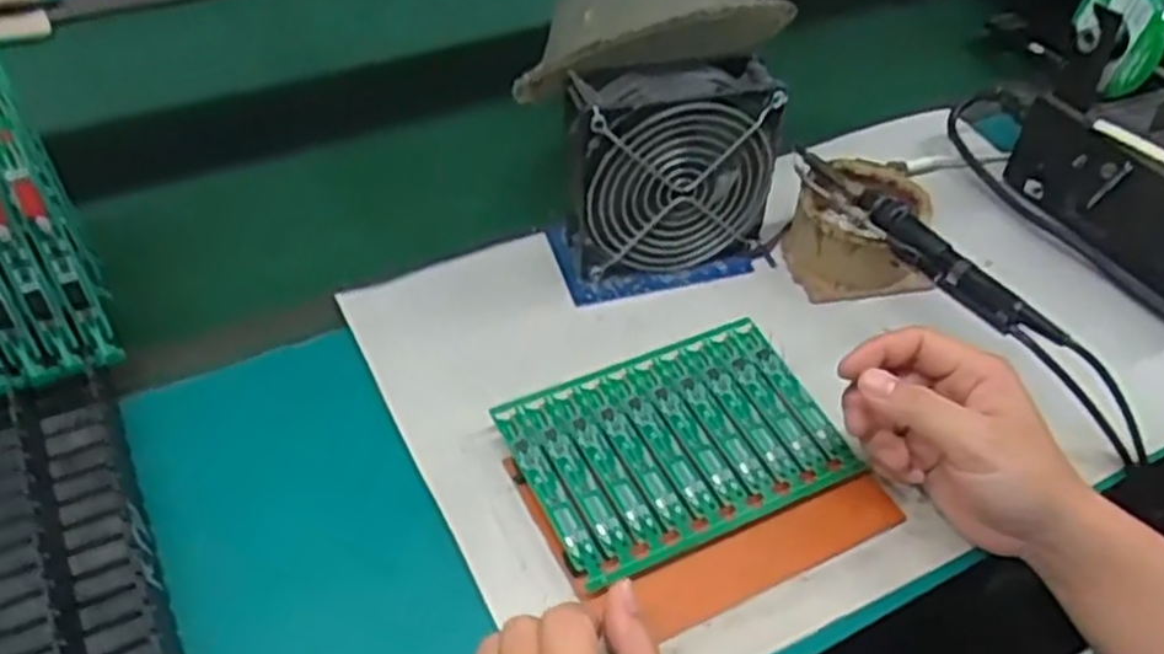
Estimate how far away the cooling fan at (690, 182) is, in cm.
54.6
